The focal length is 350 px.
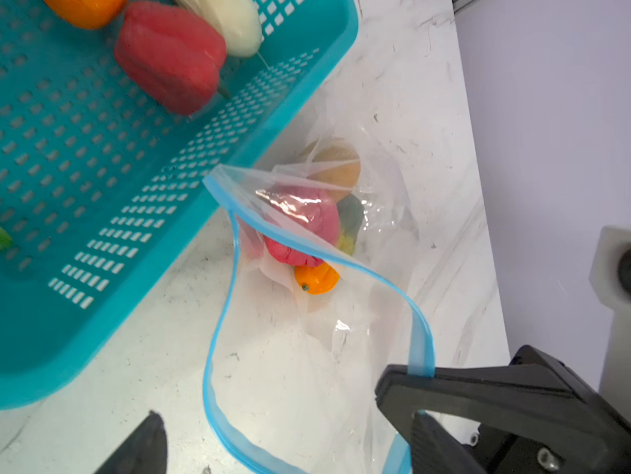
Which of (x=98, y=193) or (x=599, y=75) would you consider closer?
(x=98, y=193)

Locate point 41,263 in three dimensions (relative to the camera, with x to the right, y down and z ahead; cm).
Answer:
(-18.5, 1.7, 22.2)

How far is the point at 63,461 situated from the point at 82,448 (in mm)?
12

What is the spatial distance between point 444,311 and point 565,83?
416mm

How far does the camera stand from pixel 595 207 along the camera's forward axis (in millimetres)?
610

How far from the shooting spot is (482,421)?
146 millimetres

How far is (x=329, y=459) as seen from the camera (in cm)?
37.0

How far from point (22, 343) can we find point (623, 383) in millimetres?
269

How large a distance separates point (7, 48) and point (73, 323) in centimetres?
19.2

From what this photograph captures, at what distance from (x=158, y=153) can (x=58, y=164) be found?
7.1 centimetres

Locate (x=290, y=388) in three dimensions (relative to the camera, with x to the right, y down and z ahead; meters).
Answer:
(-0.027, 0.141, 0.347)

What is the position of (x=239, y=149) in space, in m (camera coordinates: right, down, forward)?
(-0.048, -0.051, 0.214)

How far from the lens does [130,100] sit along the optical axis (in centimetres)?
26.9

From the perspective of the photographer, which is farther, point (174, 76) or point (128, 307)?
point (174, 76)

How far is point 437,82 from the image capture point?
59.6 cm

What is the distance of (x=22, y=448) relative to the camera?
0.210 m

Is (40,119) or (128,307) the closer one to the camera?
(128,307)

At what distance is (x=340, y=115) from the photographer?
434mm

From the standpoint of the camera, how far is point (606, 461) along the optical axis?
0.431 ft

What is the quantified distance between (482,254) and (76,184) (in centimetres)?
62.3

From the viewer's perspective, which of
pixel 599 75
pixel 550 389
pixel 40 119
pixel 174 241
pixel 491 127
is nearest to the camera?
pixel 550 389

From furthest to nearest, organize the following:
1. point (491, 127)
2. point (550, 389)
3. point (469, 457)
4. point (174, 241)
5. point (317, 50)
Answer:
1. point (491, 127)
2. point (317, 50)
3. point (174, 241)
4. point (550, 389)
5. point (469, 457)

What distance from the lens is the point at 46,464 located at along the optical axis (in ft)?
0.711
